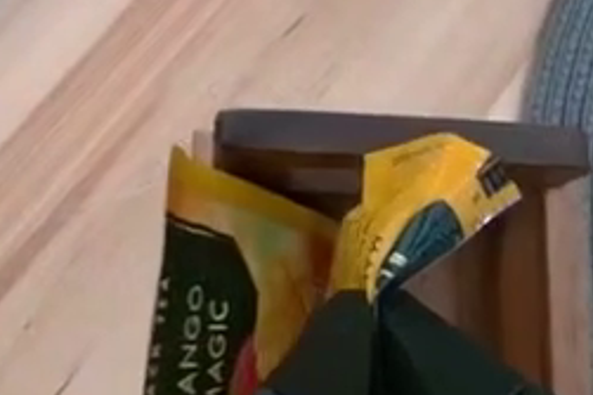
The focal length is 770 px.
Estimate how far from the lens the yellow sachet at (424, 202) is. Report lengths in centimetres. 10.2 centimetres
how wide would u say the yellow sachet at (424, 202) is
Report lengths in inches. 1.0 inches
